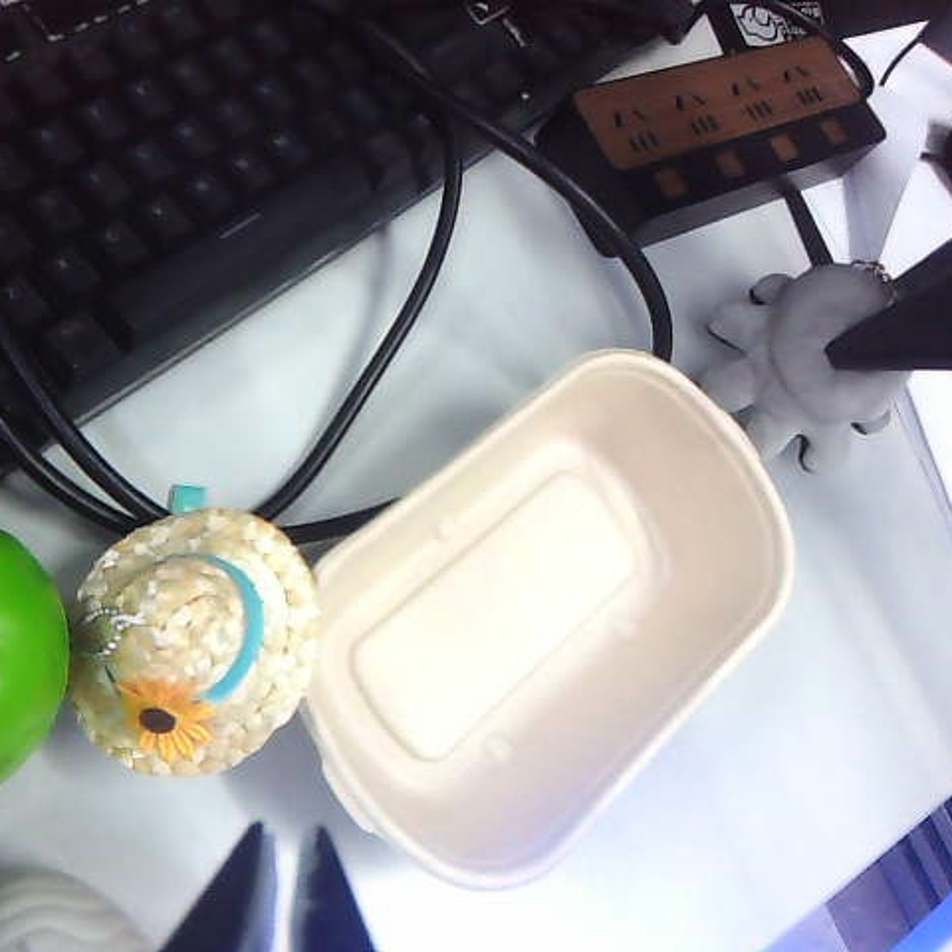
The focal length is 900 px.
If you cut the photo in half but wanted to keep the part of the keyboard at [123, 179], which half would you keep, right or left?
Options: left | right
left
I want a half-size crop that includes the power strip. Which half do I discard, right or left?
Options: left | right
left
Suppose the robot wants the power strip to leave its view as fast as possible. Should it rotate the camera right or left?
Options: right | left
left
